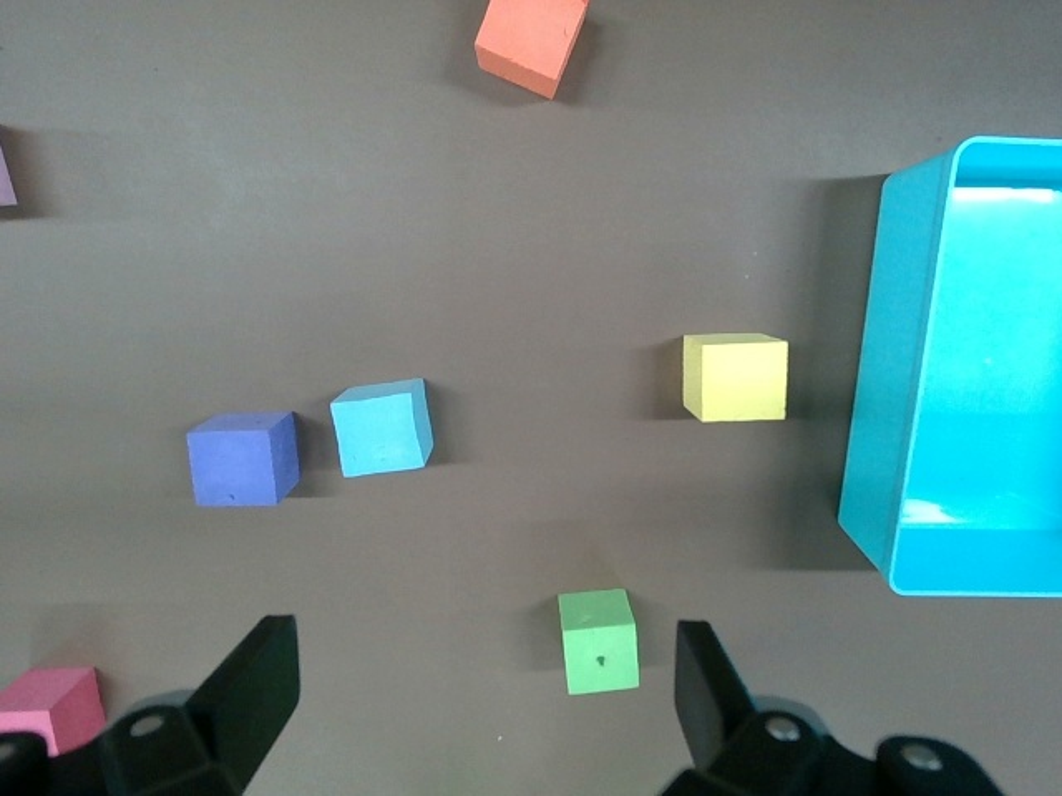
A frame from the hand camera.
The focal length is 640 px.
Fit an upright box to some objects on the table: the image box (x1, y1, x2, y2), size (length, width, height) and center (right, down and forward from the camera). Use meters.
- yellow cube: [684, 333, 788, 423], [0.067, 0.063, 0.066], [0.154, -0.021, 0.503] m
- purple cube: [188, 411, 300, 507], [0.068, 0.062, 0.062], [-0.223, 0.044, 0.513] m
- green cube: [559, 589, 639, 695], [0.065, 0.060, 0.061], [0.057, 0.205, 0.552] m

